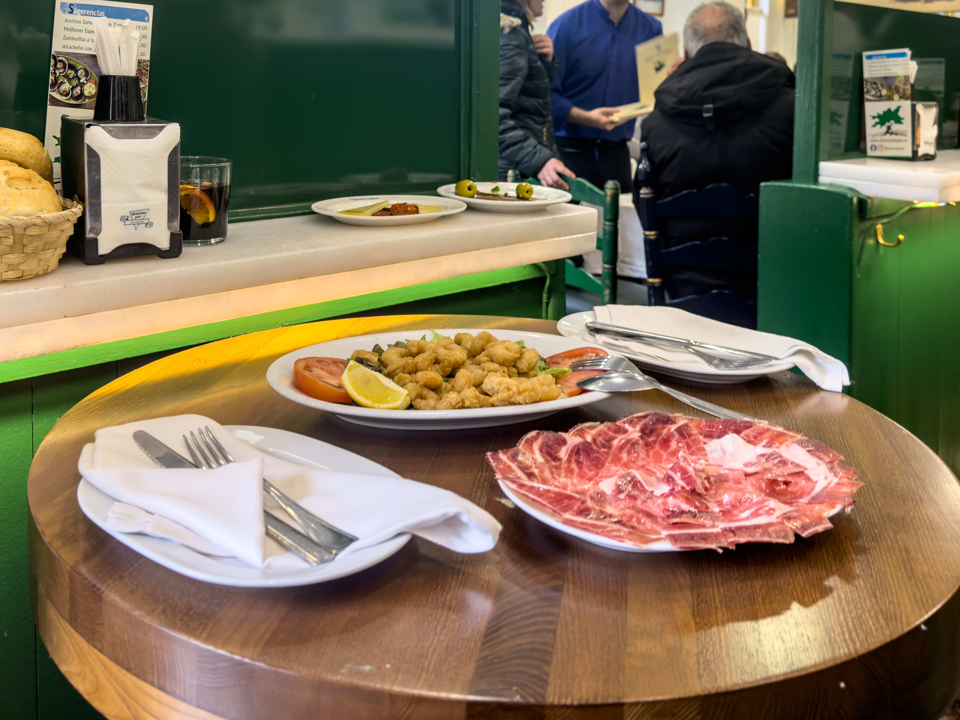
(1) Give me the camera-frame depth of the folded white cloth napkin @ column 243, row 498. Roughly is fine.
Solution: 95 cm from the camera.
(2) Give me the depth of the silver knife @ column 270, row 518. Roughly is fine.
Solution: 96 cm from the camera.
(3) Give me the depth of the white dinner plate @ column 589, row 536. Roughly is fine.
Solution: 95 cm from the camera.
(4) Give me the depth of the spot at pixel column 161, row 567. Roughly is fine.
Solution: 94 cm from the camera.
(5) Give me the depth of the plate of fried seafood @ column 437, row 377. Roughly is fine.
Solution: 122 cm from the camera.
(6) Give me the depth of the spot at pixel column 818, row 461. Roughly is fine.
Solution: 103 cm from the camera.
